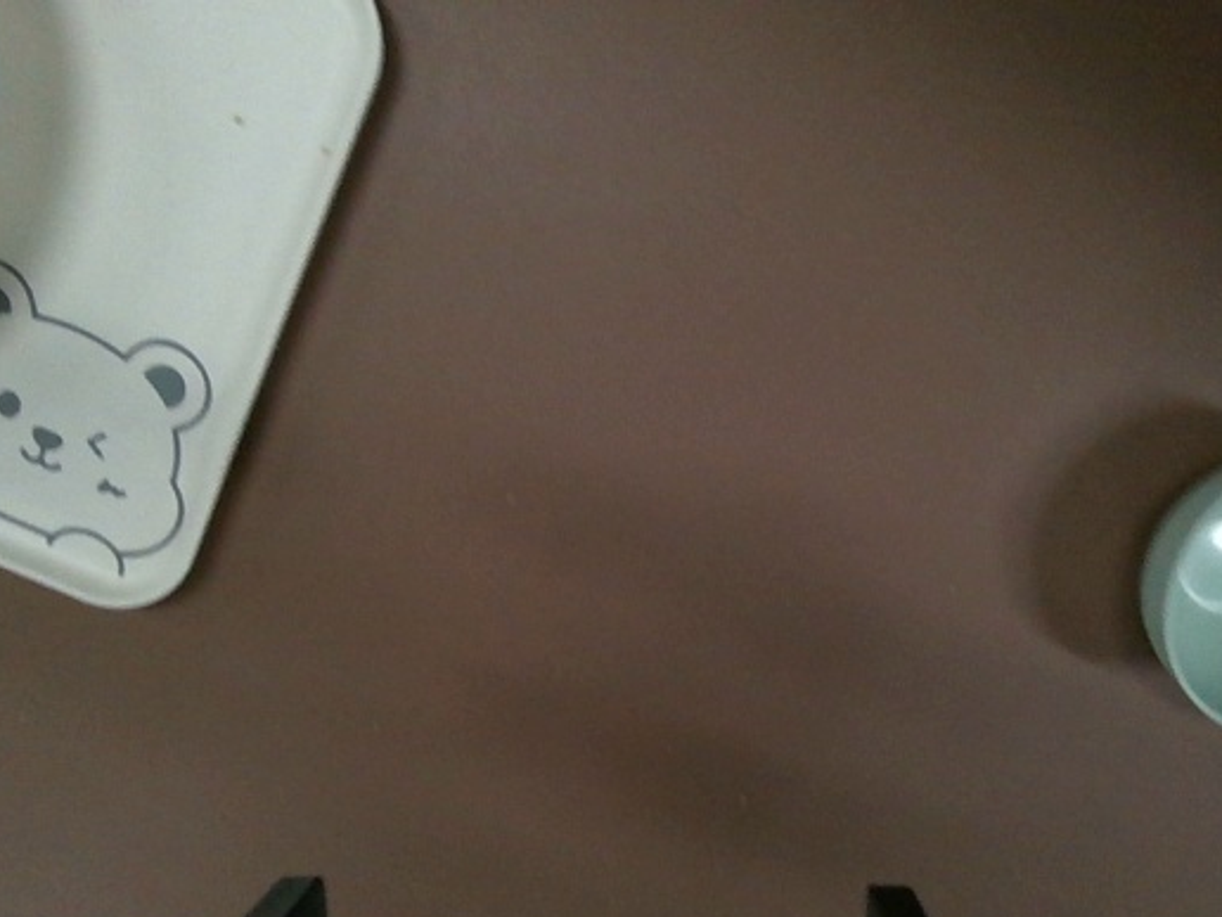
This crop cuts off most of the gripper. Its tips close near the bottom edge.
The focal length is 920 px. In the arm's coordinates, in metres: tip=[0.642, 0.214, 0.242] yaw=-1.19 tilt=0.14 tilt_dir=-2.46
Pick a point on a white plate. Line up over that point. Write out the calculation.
White plate: at (86, 344)
Where the gripper would land: (609, 573)
Error right in the picture ≈ -0.201 m
Error up in the picture ≈ 0.099 m
Picture right, in the arm's axes = (cos(yaw), sin(yaw)) = (cos(-1.19), sin(-1.19)) = (0.372, -0.928)
Picture up, in the arm's axes = (-sin(yaw), cos(yaw)) = (0.928, 0.372)
Move = error right · picture right + error up · picture up = -0.201 · (0.372, -0.928) + 0.099 · (0.928, 0.372) = (0.017, 0.223) m
New position = tip + move = (0.642, 0.214) + (0.017, 0.223) = (0.659, 0.437) m
Distance to move = √(0.017² + 0.223²) = 0.224 m
Lined up to begin with (within 0.02 m)? 0.224 ≥ 0.02, so no
